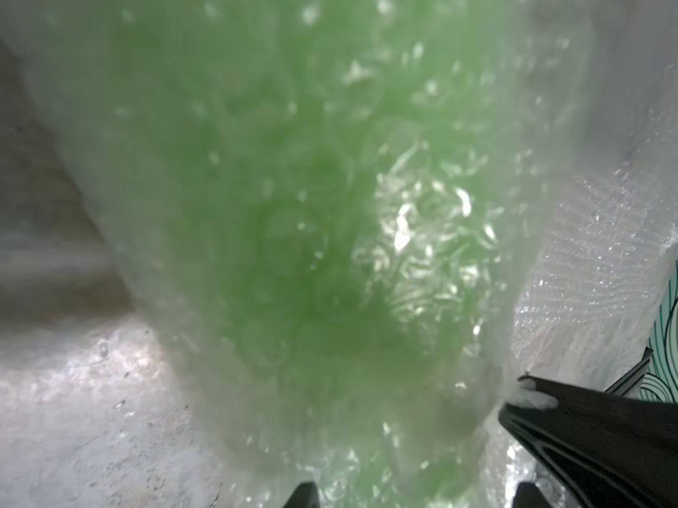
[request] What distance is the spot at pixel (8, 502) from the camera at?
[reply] about 12 cm
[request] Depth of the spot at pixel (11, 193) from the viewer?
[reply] about 10 cm
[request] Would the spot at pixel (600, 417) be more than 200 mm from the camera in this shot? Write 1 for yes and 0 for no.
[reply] 0
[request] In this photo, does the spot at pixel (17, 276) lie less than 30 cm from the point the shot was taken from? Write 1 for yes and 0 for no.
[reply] 1
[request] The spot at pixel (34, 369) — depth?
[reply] about 12 cm
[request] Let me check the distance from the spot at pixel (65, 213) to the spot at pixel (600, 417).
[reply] about 15 cm
